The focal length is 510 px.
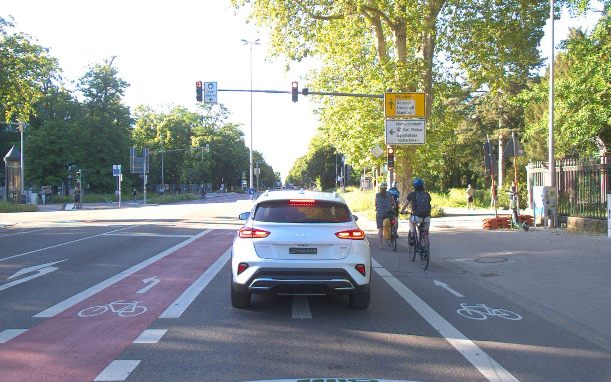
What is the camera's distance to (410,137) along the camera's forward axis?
73.5 ft

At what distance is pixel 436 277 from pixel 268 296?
4.19 m

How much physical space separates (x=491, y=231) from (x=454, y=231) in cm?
113

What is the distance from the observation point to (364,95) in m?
26.1

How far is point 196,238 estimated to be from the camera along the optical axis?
15.5m

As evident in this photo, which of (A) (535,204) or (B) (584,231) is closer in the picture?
(B) (584,231)

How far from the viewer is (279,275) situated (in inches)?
239

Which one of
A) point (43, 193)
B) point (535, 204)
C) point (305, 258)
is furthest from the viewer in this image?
point (43, 193)

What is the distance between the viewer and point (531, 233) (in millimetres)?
14638

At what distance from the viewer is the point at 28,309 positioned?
647 cm

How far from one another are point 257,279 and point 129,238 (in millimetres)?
10279

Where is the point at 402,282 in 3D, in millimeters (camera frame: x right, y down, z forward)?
(1569, 1528, 8746)

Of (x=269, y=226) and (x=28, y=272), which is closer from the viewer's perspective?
(x=269, y=226)

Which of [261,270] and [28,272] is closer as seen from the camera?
[261,270]

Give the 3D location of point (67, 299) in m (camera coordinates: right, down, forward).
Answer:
(-3.38, 1.47, 7.15)

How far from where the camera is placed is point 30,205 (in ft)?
149

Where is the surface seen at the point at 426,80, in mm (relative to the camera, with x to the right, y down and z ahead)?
(5270, -4664, 23391)

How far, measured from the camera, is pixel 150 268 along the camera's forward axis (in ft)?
32.1

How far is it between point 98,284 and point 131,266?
1926 millimetres

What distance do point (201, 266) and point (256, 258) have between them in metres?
4.26

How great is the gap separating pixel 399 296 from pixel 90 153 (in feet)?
199

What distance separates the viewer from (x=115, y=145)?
6442cm

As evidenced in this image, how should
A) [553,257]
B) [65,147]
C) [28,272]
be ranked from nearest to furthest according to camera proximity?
1. [28,272]
2. [553,257]
3. [65,147]
